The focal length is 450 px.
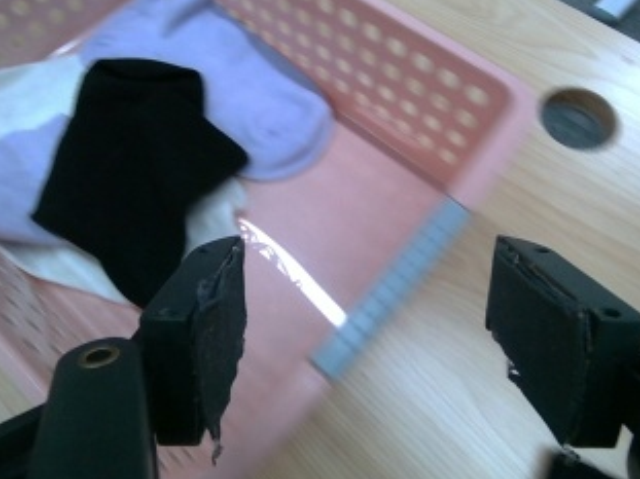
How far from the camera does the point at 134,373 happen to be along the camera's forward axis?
0.062 m

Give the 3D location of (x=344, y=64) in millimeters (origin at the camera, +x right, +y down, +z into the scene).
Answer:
(14, -97, 249)

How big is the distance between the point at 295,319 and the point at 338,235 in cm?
5.2

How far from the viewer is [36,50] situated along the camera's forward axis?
294 mm

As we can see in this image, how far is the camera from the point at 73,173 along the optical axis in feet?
0.814

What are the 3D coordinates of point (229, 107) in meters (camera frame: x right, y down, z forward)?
(-0.056, -0.081, 0.278)

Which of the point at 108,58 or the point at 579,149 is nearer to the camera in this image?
the point at 579,149

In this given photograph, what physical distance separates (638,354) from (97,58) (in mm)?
330

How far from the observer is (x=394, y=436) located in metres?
0.211

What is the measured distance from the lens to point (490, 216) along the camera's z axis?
0.254 metres

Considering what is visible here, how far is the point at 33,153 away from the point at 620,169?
13.63 inches

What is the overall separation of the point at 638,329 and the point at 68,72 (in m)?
0.334

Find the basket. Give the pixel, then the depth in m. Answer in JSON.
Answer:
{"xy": [387, 89], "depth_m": 0.239}

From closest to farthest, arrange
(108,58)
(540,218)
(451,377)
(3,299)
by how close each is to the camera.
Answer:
(3,299)
(451,377)
(540,218)
(108,58)

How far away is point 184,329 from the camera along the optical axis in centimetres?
6.8

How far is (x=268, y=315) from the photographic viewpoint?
0.765ft

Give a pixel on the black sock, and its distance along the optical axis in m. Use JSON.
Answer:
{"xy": [134, 163], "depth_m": 0.247}

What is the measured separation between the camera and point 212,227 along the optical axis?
0.245 meters

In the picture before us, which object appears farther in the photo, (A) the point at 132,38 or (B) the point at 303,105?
(A) the point at 132,38
